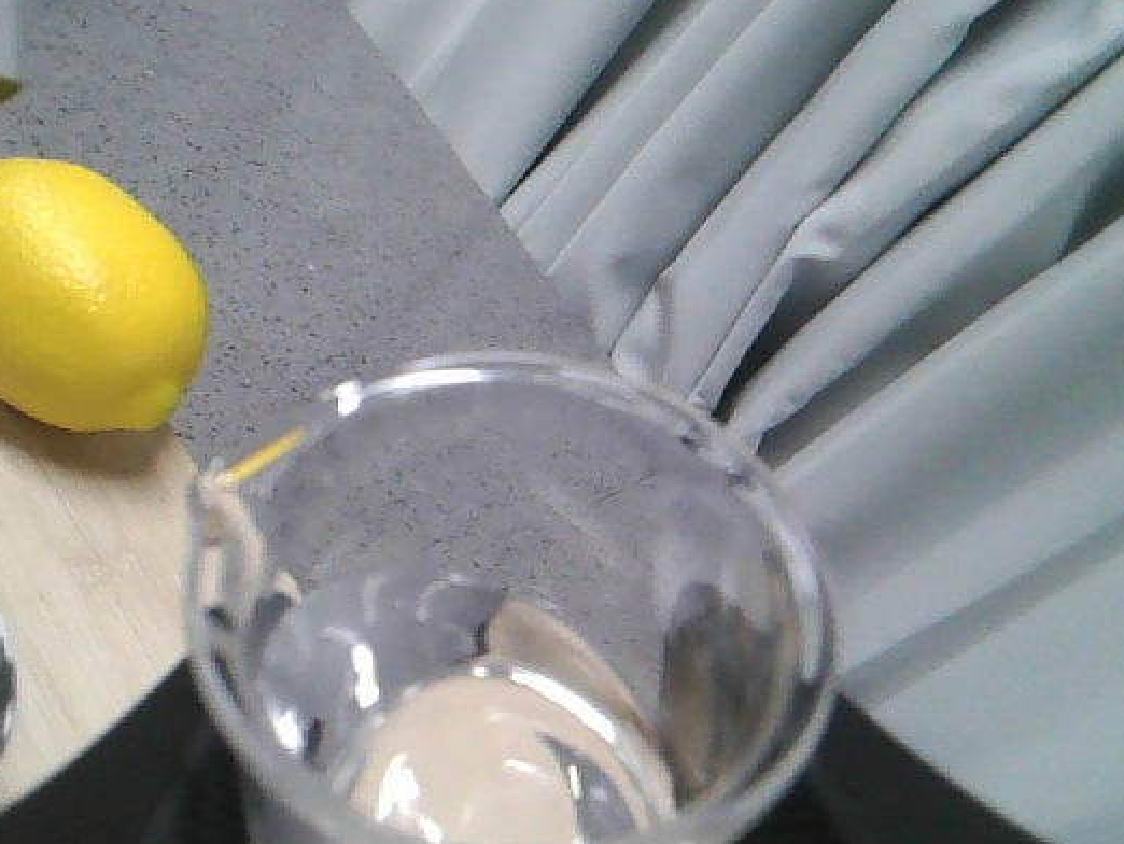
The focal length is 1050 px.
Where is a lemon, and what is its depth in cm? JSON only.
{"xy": [63, 293], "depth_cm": 27.2}
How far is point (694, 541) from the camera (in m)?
0.095
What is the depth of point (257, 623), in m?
0.093
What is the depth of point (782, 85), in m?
0.550
